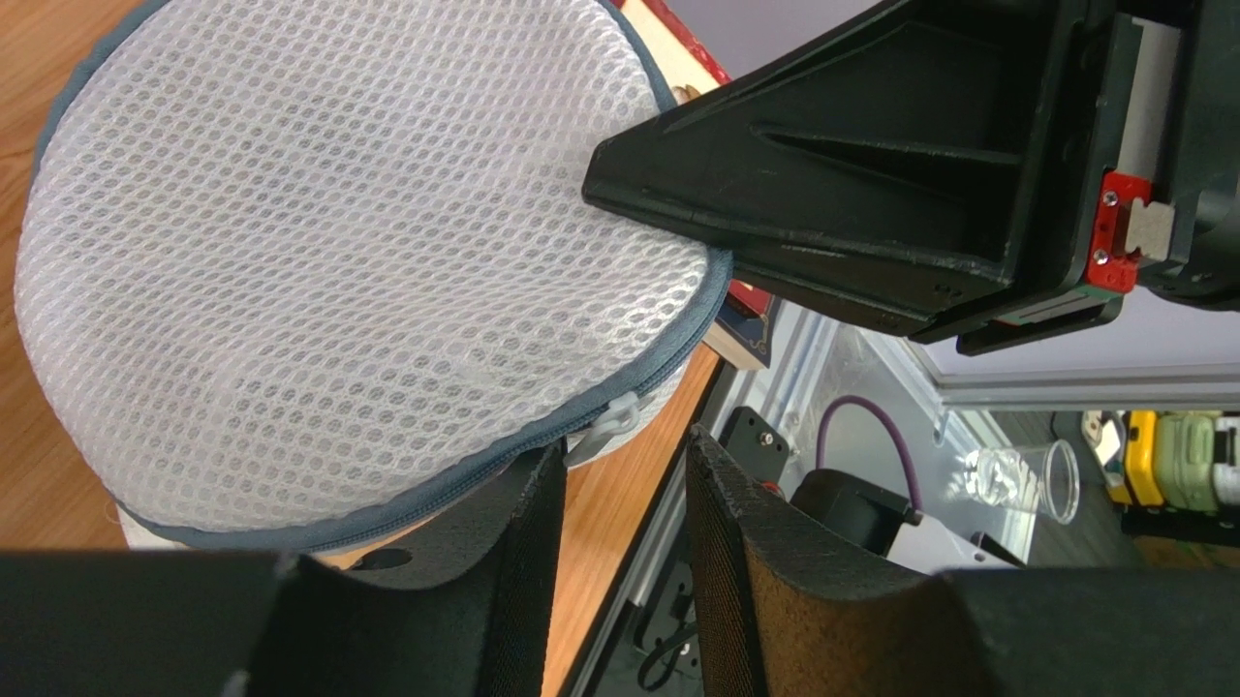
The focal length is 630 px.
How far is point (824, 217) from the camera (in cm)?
12.4
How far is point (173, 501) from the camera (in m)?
0.130
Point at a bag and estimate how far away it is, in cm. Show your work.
Position in the image: (342, 308)
Endpoints: (16, 275), (729, 275)
Apparent span = 729 − 16 = 713 px
Actual span ≈ 16.2 cm
Depth = focal length × actual span ÷ apparent span = 630 × 16.2 ÷ 713 = 14.3 cm
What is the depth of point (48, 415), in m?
0.261
